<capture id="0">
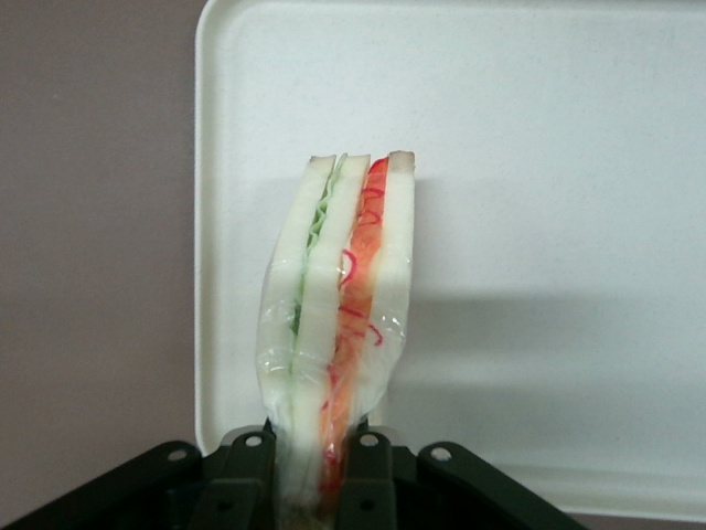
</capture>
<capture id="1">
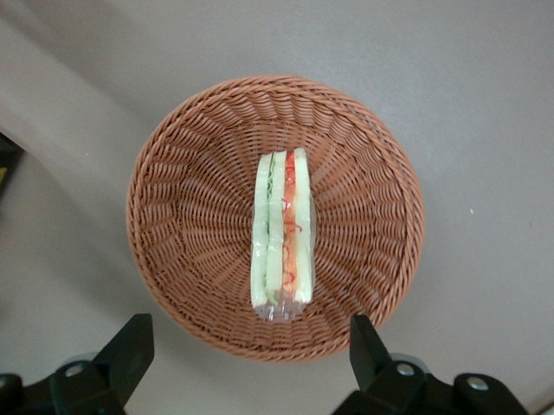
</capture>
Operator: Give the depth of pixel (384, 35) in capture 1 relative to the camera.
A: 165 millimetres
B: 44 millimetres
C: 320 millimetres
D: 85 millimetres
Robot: C
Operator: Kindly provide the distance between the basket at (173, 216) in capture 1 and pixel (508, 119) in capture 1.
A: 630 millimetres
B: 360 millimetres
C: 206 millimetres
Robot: B
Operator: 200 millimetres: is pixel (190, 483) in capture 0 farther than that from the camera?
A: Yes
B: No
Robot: B
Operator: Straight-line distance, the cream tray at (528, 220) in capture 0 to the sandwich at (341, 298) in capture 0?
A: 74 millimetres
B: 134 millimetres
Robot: B
